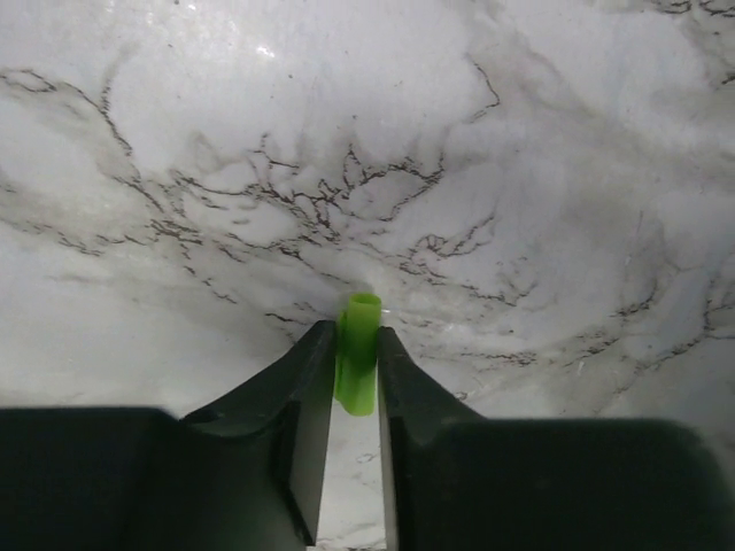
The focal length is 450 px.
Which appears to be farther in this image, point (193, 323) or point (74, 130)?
point (193, 323)

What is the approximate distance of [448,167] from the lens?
0.140m

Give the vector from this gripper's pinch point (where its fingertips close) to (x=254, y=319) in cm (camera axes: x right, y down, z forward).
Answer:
(-3.1, -0.6, -0.4)

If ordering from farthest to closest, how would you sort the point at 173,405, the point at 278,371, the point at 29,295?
the point at 173,405 → the point at 29,295 → the point at 278,371

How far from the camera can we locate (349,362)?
0.483 feet

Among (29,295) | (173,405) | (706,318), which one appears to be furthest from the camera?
(706,318)

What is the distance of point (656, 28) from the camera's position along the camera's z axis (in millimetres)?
138

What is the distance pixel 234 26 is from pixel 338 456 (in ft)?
0.479

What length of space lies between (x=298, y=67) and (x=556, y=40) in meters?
0.077

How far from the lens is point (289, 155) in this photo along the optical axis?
13.0cm

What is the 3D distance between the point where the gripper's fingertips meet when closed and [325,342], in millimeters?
27

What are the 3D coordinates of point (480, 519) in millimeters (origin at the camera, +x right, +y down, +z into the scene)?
(7, 15, 29)

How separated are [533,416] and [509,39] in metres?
0.139

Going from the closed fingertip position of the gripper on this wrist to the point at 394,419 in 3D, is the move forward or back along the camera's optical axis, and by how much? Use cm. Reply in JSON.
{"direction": "back", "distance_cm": 7.4}

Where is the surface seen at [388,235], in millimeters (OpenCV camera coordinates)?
(6, -14, 144)

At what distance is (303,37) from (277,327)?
0.283 ft

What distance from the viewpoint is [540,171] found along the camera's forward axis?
0.481ft

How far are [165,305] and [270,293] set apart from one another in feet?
0.105

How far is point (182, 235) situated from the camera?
13.2 centimetres

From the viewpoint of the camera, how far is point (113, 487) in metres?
0.031

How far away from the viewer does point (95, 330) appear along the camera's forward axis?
13.6 centimetres

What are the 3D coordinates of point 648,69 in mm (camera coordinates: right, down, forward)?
(89, -67, 142)

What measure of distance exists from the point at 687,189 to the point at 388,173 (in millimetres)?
111

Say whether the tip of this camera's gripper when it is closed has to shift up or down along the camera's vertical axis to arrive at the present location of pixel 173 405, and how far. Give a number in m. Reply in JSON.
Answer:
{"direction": "down", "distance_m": 0.023}

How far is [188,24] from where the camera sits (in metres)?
0.114

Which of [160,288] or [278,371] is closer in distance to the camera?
[278,371]
